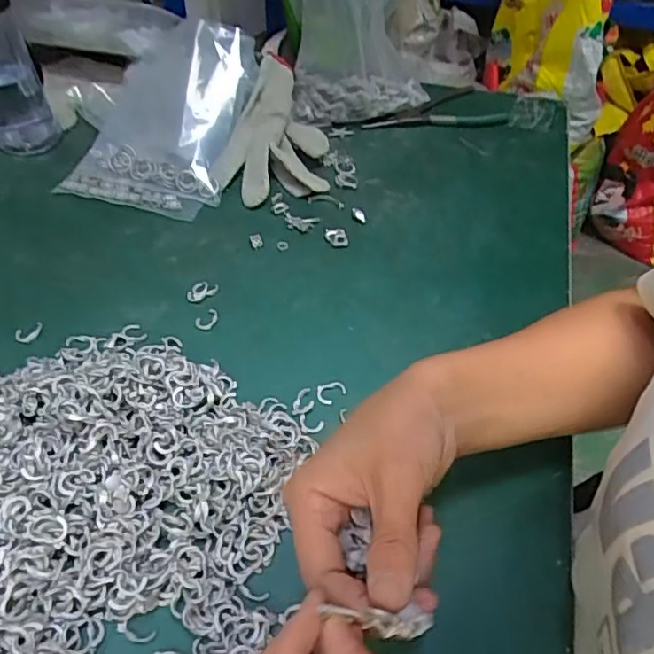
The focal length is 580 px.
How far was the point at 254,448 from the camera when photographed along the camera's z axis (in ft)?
1.215

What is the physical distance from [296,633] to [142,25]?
2.337 feet

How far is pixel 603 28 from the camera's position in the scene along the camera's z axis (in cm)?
131.3

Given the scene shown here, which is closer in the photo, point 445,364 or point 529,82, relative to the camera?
point 445,364

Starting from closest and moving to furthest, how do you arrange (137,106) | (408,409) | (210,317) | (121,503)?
(408,409)
(121,503)
(210,317)
(137,106)

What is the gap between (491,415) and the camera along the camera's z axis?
0.994ft

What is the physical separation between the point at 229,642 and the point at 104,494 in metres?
0.114

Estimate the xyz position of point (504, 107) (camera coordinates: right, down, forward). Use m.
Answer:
(0.217, -0.267, 0.708)

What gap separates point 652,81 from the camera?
1.529 metres

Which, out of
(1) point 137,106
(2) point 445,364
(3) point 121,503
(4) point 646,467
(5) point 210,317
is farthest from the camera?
(1) point 137,106

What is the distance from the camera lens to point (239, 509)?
0.353 m

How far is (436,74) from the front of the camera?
1.539 m

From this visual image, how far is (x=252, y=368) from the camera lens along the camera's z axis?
0.438m

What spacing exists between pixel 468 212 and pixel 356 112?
196 mm

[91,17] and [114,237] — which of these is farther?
[91,17]

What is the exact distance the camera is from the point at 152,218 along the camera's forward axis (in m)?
0.563

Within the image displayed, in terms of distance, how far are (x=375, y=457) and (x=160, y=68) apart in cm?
59.0

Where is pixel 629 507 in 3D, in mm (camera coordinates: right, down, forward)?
(113, 67, 217)

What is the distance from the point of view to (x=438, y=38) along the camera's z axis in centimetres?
143.0

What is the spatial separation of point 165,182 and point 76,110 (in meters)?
0.194

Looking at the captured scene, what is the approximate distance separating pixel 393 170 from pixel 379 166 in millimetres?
16

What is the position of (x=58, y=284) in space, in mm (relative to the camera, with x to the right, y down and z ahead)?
(-231, -37, 501)

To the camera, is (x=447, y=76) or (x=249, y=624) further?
(x=447, y=76)
